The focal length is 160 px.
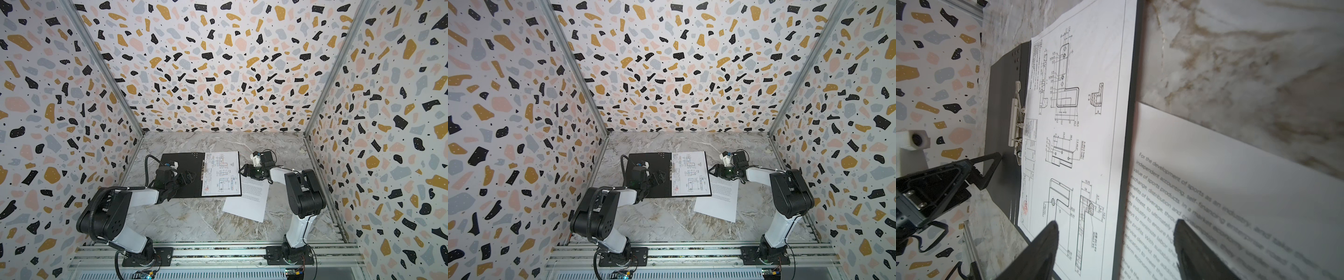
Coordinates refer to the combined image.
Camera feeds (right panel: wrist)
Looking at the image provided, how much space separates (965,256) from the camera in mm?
550

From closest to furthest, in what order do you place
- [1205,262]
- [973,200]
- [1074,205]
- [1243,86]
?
[1205,262], [1243,86], [1074,205], [973,200]

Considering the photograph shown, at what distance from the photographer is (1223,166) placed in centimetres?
9.0

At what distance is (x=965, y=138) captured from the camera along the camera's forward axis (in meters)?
0.578

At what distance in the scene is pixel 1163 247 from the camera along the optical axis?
0.363 feet

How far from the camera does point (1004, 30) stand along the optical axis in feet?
1.214

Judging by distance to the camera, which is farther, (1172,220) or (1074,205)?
(1074,205)

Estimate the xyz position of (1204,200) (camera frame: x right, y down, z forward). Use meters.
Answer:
(0.054, 0.036, 0.096)

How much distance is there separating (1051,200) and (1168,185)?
159 mm

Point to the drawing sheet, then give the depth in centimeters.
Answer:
(1087, 135), 16.3 centimeters

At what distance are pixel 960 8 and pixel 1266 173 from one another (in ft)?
2.787

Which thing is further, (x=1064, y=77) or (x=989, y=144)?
(x=989, y=144)

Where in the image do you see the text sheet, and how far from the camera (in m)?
(1236, 184), 0.087 m

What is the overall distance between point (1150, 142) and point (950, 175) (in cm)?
30.2

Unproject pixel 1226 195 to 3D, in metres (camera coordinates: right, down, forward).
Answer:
(0.062, 0.031, 0.089)

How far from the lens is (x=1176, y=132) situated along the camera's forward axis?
10.8 centimetres

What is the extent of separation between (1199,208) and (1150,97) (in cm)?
7.9

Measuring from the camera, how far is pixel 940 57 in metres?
0.509

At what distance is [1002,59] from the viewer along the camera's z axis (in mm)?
348
